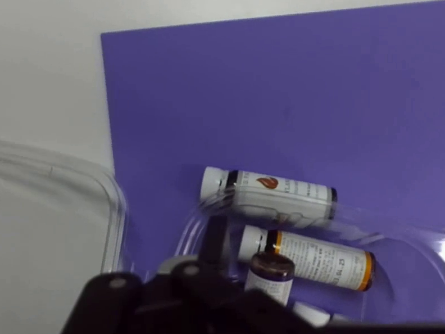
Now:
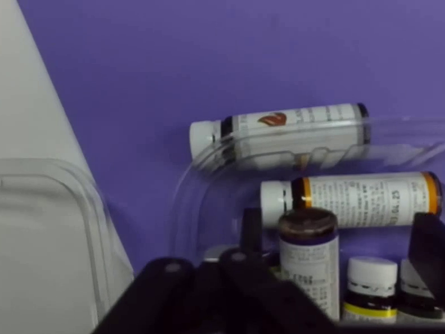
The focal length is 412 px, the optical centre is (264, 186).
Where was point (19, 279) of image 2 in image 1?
[30, 248]
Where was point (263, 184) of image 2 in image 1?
[247, 227]
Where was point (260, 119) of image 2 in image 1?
[258, 179]
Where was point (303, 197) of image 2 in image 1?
[274, 244]
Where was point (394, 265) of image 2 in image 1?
[327, 315]
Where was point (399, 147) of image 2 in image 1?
[354, 228]
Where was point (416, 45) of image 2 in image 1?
[384, 157]
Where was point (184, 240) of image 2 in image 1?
[172, 253]
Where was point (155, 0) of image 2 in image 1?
[205, 69]
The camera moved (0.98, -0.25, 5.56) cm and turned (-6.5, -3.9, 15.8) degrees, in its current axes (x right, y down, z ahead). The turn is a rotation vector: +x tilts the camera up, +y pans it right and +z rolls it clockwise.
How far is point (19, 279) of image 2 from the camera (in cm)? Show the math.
Match in image 1: (30, 248)
Lens distortion: small
With the camera's turn undone = (30, 248) rotated by (6.5, 3.9, -15.8) degrees = (87, 254)
Parallax in x = 87 − 19 = 68 px
Pixels from centre = 87 − 264 = -177 px
Depth = (focal length × move right − pixels from centre × move ahead) / parallax = (412 × 0.98 − (-177) × 5.56) / 68 = (403.76 − (-984.12)) / 68 = 1387.88 / 68 = 20.4 cm
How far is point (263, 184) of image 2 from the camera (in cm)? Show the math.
Match in image 1: (247, 227)
Lens distortion: small
With the camera's turn undone = (247, 227) rotated by (6.5, 3.9, -15.8) degrees = (280, 180)
Parallax in x = 280 − 263 = 17 px
Pixels from centre = 280 − 264 = 16 px
Depth = (focal length × move right − pixels from centre × move ahead) / parallax = (412 × 0.98 − 16 × 5.56) / 17 = (403.76 − 88.96) / 17 = 314.8 / 17 = 18.5 cm
